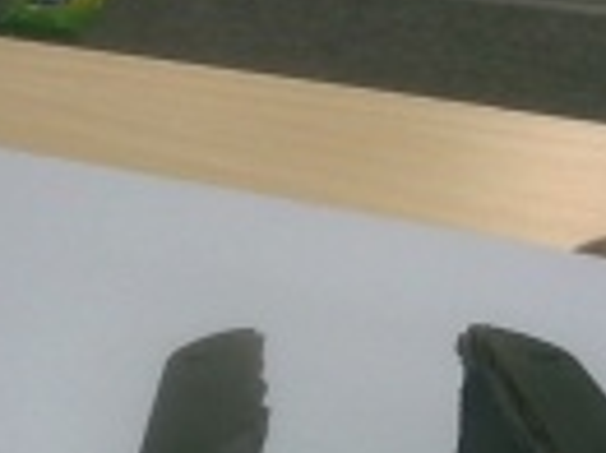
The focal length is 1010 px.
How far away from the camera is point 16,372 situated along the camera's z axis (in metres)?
0.321

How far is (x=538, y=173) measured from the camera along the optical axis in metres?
0.396

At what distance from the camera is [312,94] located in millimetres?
446

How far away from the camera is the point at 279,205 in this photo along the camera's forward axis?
0.364 meters

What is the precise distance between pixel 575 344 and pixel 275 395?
93 mm

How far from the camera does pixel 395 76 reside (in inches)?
61.44

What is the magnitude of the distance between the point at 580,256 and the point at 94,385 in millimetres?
162

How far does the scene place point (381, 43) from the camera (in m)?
1.623

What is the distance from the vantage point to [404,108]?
0.433 metres

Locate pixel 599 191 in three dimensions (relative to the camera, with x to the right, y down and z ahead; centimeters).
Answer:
(11.1, -1.2, 38.6)

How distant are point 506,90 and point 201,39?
503 millimetres

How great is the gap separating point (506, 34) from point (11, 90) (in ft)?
4.090

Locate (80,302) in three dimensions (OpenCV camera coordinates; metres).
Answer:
(-0.076, 0.026, 0.340)

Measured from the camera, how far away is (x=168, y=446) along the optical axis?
0.080m

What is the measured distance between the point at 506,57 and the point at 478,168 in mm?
1213

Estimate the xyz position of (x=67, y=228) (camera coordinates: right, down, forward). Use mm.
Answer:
(-87, 1, 368)

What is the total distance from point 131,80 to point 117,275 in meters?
0.148

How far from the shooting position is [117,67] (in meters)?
0.478

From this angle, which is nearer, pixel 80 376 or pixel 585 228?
pixel 80 376
